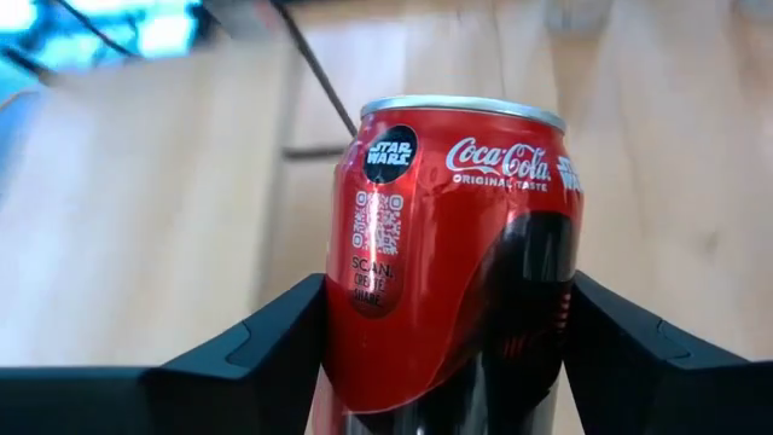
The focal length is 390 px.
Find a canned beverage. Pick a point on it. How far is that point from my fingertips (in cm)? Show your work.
Where the fingertips would meet: at (426, 289), depth ≈ 11.0 cm
Canned beverage: at (457, 199), depth ≈ 7.9 cm
Forward = object depth − fingertip depth = 7.9 − 11.0 = -3.1 cm
Right of the fingertips ≈ 0.3 cm
Down from the fingertips ≈ -2.3 cm
Distance = √(forward² + right² + down²) = √((-3.1)² + 0.3² + (-2.3)²) = 3.9 cm
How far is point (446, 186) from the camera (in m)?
0.079
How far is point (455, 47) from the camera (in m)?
0.401
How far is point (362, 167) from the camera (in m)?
0.088
